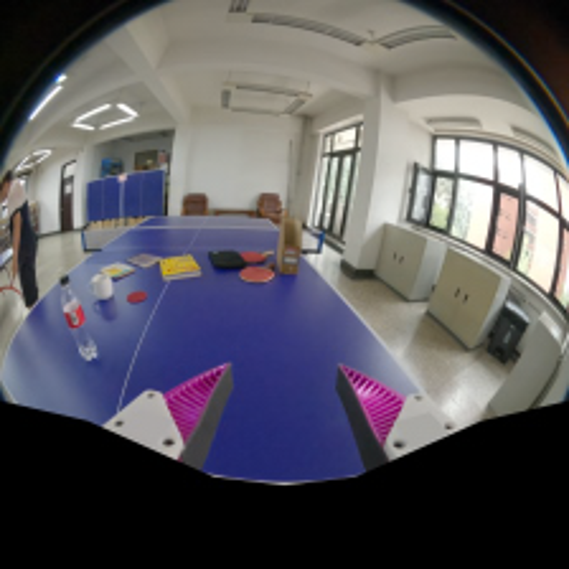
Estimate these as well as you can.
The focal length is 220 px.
blue counter pixel	x=280, y=344
distant one of pixel x=298, y=209, pixel x=394, y=311	pixel x=298, y=209
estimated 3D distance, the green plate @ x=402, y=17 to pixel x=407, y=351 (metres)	green plate not found
